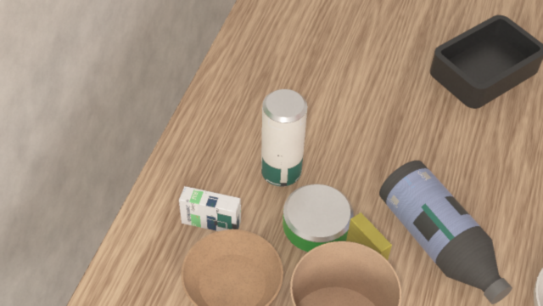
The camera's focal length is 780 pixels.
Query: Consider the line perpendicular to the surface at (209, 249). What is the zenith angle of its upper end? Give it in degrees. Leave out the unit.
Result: 54
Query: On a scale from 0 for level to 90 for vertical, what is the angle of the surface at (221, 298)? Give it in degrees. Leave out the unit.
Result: 0
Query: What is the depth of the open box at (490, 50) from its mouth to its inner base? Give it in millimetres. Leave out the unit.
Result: 32
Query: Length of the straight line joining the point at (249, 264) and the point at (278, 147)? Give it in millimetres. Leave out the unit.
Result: 144
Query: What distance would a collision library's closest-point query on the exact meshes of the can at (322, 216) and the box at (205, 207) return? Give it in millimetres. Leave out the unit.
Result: 52
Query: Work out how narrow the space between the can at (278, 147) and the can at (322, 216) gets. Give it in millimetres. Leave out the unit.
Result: 25
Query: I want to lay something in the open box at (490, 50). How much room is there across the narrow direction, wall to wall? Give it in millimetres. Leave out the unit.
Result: 81
